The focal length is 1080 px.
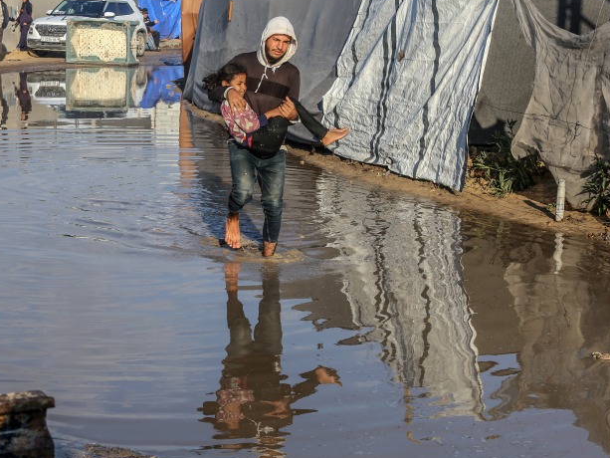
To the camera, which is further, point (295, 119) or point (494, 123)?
point (494, 123)

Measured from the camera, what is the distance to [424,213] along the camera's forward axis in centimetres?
1007

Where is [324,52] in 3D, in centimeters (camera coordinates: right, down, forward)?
(26, -232, 1426)

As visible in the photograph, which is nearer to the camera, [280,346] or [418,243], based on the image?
[280,346]

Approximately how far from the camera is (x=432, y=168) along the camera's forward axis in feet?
37.6

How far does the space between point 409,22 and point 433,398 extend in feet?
25.3

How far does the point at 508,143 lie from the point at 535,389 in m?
6.39

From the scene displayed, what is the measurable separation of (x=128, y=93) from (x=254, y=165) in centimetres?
1537

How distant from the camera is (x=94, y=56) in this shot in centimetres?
3108

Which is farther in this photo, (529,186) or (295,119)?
(529,186)

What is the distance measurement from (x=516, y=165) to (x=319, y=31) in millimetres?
4406

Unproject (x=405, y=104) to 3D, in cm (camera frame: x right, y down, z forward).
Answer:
(112, -140, 1213)

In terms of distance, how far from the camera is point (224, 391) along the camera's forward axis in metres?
5.20

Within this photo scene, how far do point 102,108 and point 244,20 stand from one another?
11.8 ft

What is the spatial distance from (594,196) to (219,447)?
6.08 meters

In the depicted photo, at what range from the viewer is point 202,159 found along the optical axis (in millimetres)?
13032

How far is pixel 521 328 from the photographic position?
644 centimetres

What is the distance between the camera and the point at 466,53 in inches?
435

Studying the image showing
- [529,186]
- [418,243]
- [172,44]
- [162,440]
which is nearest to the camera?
[162,440]

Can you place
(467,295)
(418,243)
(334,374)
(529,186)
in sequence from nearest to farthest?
(334,374) → (467,295) → (418,243) → (529,186)

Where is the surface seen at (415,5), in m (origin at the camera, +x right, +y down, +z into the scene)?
(1.23, -2.49, 12.11)

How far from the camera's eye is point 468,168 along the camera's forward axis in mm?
11634

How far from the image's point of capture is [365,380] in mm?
5407
